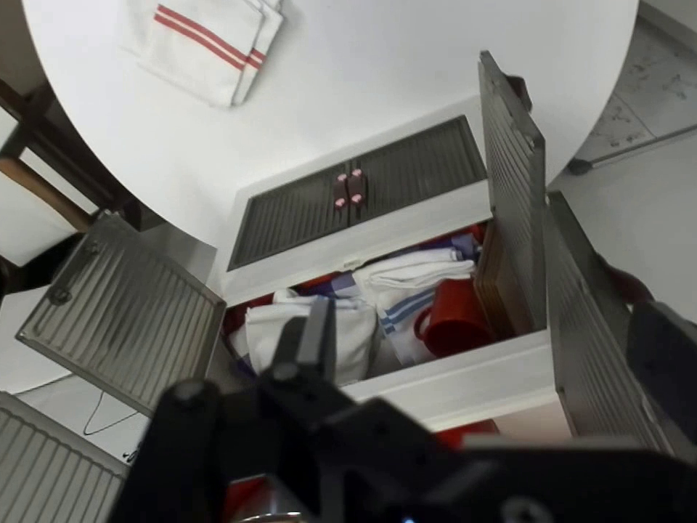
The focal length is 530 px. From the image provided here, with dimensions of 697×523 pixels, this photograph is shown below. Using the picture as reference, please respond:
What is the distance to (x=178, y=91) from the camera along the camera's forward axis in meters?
0.868

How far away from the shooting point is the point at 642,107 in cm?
112.2

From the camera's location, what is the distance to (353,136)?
90.4 centimetres

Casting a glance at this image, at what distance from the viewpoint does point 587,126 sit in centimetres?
86.9

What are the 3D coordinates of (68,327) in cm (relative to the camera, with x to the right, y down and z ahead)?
(-26.9, 6.4, 53.0)

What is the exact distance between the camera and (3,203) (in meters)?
1.440

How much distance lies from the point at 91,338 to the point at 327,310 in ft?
1.545

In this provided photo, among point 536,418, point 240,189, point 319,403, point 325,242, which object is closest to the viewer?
point 319,403

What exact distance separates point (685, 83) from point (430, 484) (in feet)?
4.343

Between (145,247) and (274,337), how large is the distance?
198 millimetres

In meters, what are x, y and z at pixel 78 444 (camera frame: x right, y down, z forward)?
(-0.233, 0.158, 0.474)

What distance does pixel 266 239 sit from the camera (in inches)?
32.05

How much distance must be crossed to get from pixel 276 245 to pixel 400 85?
323mm

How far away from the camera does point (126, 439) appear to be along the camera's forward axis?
110.5 cm

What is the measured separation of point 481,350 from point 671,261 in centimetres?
55.9

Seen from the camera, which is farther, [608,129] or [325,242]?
[608,129]

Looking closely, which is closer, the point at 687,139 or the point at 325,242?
the point at 325,242

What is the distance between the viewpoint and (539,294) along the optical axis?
432mm

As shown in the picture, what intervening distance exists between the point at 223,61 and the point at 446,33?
1.099 feet

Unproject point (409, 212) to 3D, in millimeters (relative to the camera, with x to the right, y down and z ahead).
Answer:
(81, -64, 695)

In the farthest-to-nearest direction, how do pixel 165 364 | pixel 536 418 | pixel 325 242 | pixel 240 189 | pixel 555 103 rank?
pixel 240 189
pixel 555 103
pixel 325 242
pixel 165 364
pixel 536 418

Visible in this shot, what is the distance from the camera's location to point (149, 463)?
0.091 meters

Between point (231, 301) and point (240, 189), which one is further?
point (240, 189)
